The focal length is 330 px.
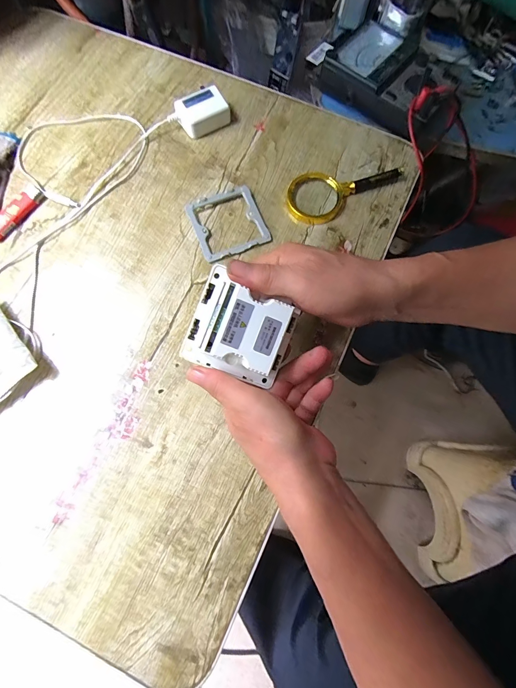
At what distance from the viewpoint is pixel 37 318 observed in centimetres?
37.2

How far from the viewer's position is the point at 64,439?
1.108 ft

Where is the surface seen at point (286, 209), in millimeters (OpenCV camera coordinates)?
(36, -170, 414)

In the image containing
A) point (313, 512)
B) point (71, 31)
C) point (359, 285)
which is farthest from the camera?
point (71, 31)

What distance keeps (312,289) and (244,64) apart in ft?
2.27

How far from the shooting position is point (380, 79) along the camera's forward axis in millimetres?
452

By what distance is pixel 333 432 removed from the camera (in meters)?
0.80

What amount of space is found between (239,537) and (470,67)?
74.6cm

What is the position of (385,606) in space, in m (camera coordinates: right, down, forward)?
(0.082, 0.169, 0.211)

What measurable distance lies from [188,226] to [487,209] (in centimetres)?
79.5

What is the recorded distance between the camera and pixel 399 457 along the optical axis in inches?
31.35

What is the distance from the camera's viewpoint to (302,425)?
0.819 ft

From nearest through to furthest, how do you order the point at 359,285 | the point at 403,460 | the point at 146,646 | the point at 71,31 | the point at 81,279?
1. the point at 359,285
2. the point at 146,646
3. the point at 81,279
4. the point at 71,31
5. the point at 403,460

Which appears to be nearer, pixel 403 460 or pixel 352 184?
pixel 352 184

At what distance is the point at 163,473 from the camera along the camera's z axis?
327 millimetres

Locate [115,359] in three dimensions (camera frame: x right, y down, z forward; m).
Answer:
(-0.156, 0.017, 0.360)

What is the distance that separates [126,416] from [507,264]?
384mm

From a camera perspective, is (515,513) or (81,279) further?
(515,513)

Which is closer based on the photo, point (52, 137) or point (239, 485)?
point (239, 485)

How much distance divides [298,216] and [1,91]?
474 millimetres

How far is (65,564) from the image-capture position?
0.31m

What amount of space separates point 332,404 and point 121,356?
0.58m

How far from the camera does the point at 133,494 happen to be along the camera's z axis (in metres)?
0.32
